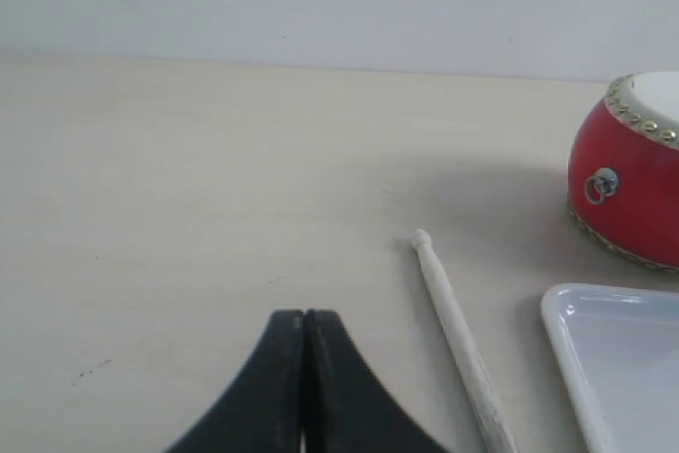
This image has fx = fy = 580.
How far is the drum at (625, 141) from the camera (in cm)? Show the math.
Physical span: about 12.9 cm
Edges: (625, 77), (625, 254)
Apparent span = 254 - 77 = 177 px
Depth = focal length * physical span / apparent span = 580 * 12.9 / 177 = 42.3 cm
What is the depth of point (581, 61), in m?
0.698
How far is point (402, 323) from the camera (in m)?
0.361
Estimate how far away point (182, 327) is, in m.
0.351
